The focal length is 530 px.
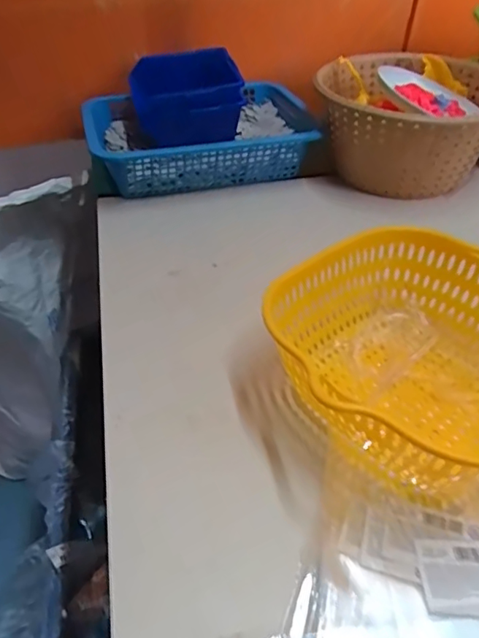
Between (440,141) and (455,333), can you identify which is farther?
(440,141)

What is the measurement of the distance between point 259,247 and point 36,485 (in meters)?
0.649

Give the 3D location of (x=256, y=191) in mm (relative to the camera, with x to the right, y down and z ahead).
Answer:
(21, -160, 655)

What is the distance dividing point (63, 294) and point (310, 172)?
46.6cm

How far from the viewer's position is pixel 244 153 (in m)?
0.619

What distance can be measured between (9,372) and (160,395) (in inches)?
26.88

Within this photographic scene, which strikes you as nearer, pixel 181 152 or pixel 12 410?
pixel 181 152

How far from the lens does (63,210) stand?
78.0 centimetres

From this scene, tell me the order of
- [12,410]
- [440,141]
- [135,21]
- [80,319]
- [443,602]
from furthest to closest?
[12,410] → [80,319] → [135,21] → [440,141] → [443,602]

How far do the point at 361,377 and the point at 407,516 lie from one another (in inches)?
4.42

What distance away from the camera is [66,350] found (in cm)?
89.8

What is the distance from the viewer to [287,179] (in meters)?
0.671

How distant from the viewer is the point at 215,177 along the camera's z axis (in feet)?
2.097

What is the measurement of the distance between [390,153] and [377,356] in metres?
0.269

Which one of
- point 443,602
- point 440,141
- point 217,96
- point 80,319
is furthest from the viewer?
point 80,319

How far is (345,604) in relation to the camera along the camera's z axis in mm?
302

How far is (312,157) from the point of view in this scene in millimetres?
669

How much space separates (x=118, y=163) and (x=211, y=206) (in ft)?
0.388

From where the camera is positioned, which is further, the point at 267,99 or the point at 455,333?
the point at 267,99

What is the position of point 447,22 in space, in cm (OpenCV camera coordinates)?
(30.5, -43.6, 77.2)

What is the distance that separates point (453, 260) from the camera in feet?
1.436

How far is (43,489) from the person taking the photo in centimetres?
93.6

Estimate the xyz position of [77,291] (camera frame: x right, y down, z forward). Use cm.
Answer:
(-28.7, -4.9, 91.7)
